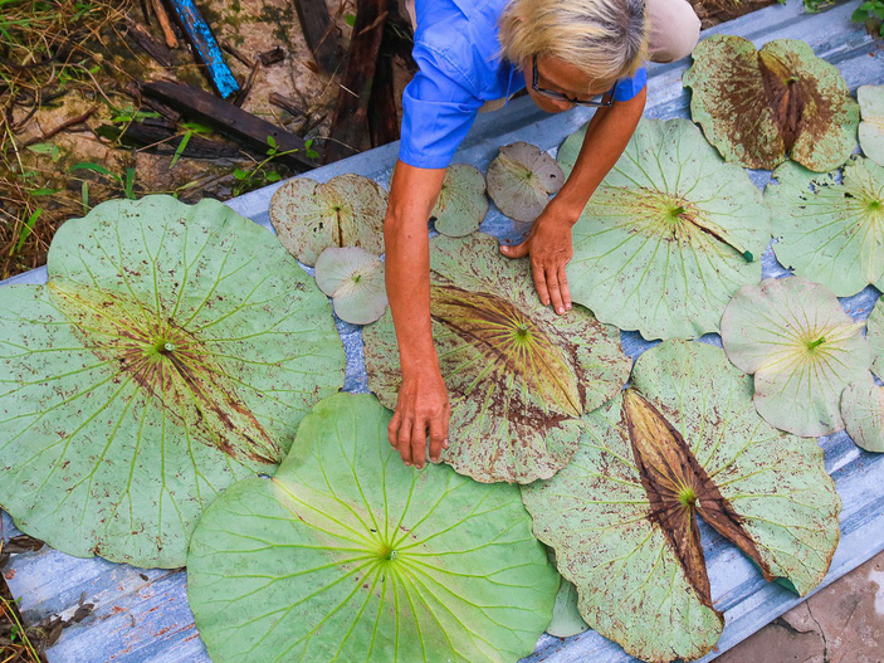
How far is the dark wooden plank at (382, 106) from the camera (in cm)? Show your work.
Edges: (377, 57), (386, 143)
True size: about 30.4 cm
Apparent size = sqrt((386 - 377)^2 + (143 - 57)^2) = 86 px
Focal length: about 830 px
Distance from the camera = focal length * true size / apparent size = 830 * 30.4 / 86 = 293.4 cm
